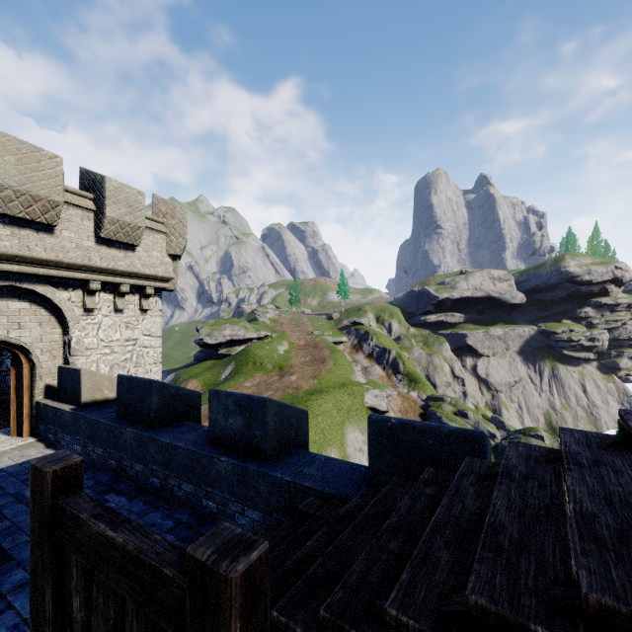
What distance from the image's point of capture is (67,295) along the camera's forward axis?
9305 millimetres

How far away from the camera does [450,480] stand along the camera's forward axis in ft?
8.93

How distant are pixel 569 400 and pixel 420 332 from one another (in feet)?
103

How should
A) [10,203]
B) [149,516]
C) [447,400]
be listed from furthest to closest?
[447,400], [10,203], [149,516]

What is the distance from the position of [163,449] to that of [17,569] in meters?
2.17

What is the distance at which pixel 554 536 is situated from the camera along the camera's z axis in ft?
4.83

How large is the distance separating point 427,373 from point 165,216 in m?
55.0

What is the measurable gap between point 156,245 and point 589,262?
277 feet

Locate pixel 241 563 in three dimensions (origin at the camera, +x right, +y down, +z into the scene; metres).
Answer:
(-0.17, 0.55, 0.71)

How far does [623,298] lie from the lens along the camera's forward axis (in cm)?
6600

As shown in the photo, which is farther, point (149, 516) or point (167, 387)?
point (167, 387)

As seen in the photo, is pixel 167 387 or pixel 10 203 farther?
pixel 10 203

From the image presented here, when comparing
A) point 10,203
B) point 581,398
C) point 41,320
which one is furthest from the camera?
point 581,398

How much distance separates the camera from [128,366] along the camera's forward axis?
36.6ft

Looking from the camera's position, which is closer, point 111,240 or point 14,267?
point 14,267

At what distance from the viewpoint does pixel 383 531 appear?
211 cm

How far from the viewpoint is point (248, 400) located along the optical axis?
511cm

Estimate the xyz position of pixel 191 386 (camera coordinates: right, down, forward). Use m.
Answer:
(-18.73, 10.59, 47.38)

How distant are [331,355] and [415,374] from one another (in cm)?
1291

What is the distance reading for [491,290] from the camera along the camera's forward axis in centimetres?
6869

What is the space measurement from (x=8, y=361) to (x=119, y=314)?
22.0 feet

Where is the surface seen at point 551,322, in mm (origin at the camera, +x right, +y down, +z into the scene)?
(51613, 1407, 69250)

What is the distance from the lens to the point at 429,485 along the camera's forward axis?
269 cm
